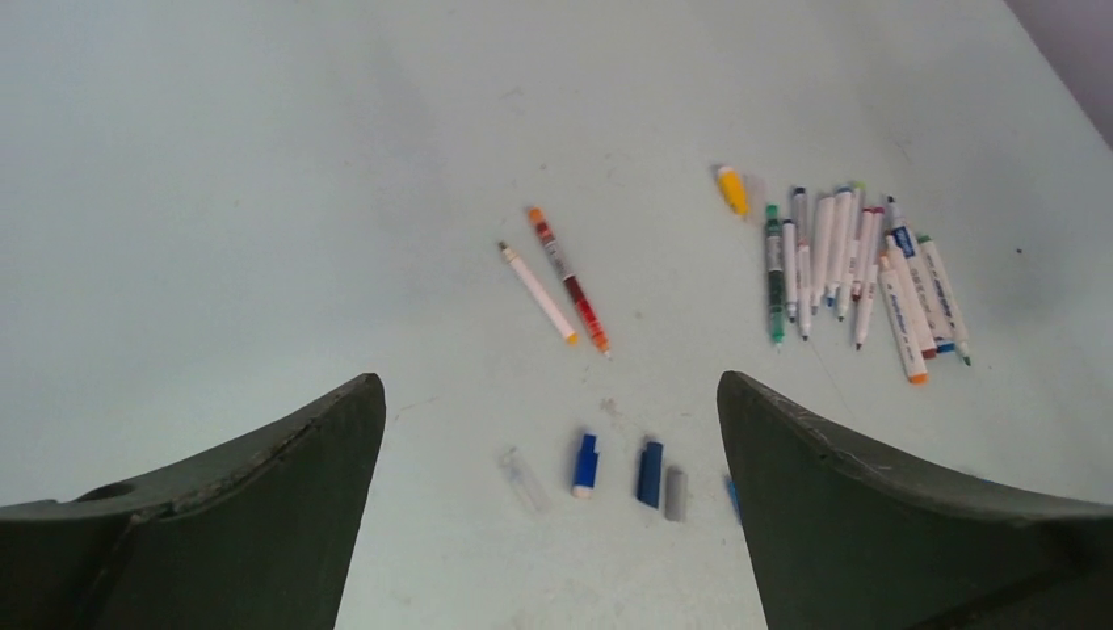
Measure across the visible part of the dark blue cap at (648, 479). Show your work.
True span ≈ 4.0 cm
Opposite edges: (647, 504), (652, 440)
Apparent span = √((652 - 647)² + (504 - 440)²) = 64 px
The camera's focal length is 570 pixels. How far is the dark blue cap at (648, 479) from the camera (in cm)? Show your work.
Depth = focal length × true span / apparent span = 570 × 4.0 / 64 = 35.6 cm
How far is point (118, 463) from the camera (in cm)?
31.6
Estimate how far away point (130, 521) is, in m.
0.061
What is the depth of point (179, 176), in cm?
37.6
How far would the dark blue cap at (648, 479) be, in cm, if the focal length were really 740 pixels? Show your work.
Depth = focal length × true span / apparent span = 740 × 4.0 / 64 = 46.2 cm
